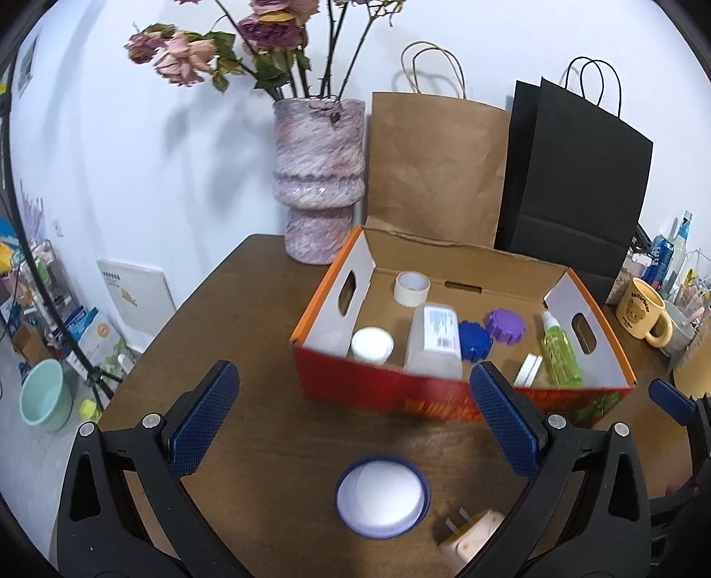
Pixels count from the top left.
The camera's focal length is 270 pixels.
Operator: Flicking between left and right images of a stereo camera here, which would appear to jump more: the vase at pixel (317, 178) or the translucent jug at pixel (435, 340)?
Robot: The translucent jug.
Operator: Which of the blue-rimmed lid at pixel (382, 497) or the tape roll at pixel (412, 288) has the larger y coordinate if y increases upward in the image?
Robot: The tape roll.
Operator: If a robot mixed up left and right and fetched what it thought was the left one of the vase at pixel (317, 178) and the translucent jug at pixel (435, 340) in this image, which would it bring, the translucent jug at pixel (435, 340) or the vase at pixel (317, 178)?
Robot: The translucent jug.
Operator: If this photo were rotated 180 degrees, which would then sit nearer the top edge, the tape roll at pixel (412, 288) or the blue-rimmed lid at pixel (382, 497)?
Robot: The blue-rimmed lid.
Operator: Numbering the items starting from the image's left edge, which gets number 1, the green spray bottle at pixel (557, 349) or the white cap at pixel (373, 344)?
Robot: The white cap.
